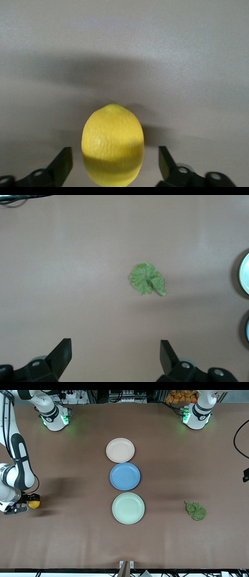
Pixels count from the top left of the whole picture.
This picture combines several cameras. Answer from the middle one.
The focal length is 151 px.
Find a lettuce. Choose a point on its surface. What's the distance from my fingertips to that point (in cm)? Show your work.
Where the fingertips would meet: pixel (116, 347), depth ≈ 16.4 cm
Lettuce: pixel (146, 278), depth ≈ 55.1 cm
Ahead = object depth - fingertip depth = 55.1 - 16.4 = 38.7 cm
Right of the fingertips ≈ 8.8 cm
Down from the fingertips ≈ -10.5 cm
Distance = sqrt(ahead^2 + right^2 + down^2) = sqrt(38.7^2 + 8.8^2 + (-10.5)^2) = 41.1 cm
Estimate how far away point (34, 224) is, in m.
0.55
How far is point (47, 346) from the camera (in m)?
0.58
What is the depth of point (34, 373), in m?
0.10
